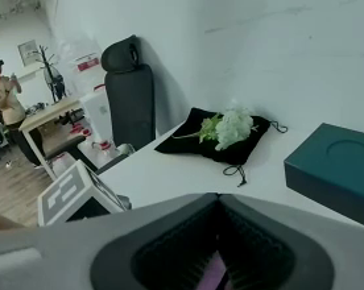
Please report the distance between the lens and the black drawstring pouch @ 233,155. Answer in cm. 47.4
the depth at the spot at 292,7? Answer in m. 0.315
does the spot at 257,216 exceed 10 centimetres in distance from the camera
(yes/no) No.
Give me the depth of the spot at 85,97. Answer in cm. 160.1
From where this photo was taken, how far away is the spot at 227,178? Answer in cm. 45.4
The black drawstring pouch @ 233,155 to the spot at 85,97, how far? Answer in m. 1.516
